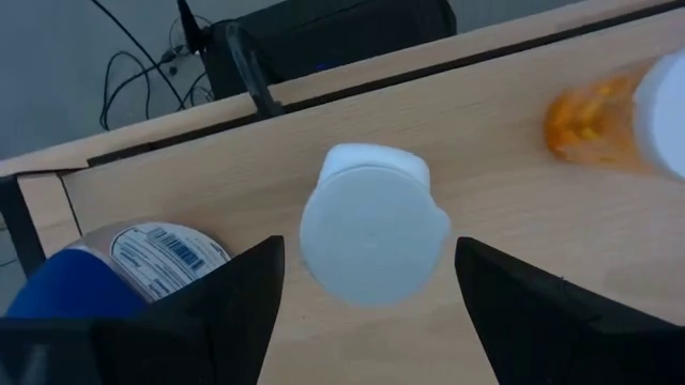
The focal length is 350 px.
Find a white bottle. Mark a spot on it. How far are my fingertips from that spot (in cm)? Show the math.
Where the fingertips would meet: pixel (377, 256), depth ≈ 11.0 cm
White bottle: pixel (375, 226), depth ≈ 9.2 cm
Forward = object depth - fingertip depth = 9.2 - 11.0 = -1.8 cm
Right of the fingertips ≈ -0.2 cm
Down from the fingertips ≈ -1.1 cm
Distance = sqrt(forward^2 + right^2 + down^2) = sqrt((-1.8)^2 + (-0.2)^2 + (-1.1)^2) = 2.1 cm
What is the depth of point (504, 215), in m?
0.173
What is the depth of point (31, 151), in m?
1.198
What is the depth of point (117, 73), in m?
1.144
